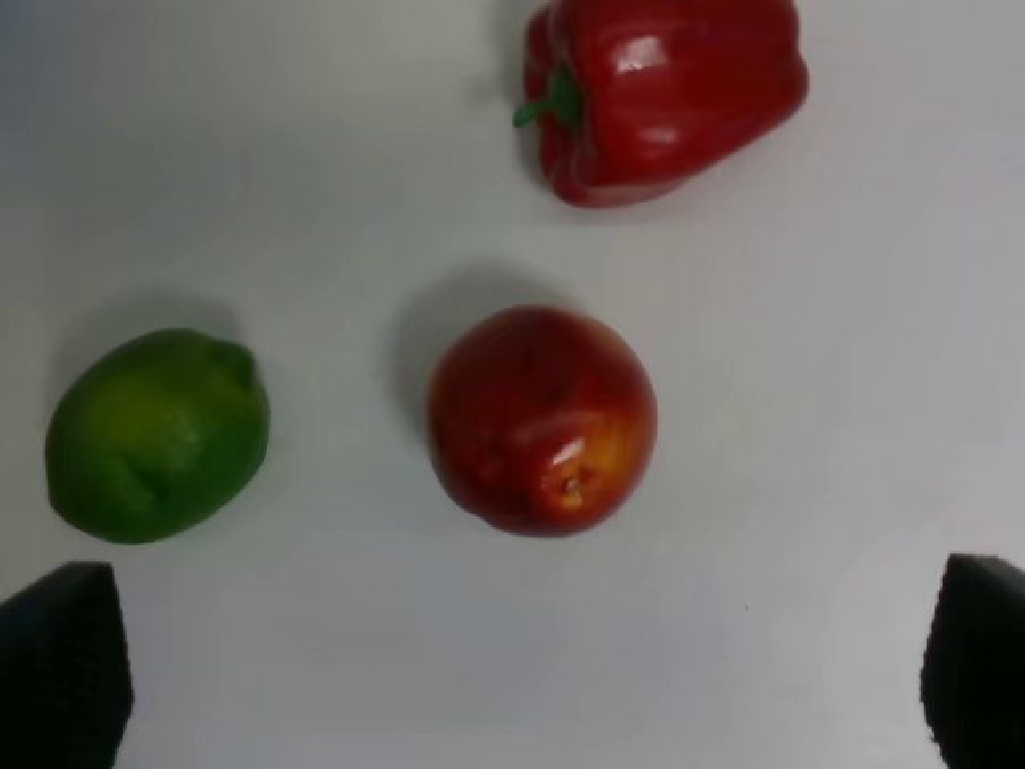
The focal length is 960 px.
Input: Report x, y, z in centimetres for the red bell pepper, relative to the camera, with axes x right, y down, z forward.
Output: (4.0, -8.8, 28.2)
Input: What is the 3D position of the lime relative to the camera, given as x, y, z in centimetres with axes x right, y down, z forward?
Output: (-11.0, 1.2, 30.9)
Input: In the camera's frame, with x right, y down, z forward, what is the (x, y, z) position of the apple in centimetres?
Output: (1.0, 0.3, 28.6)
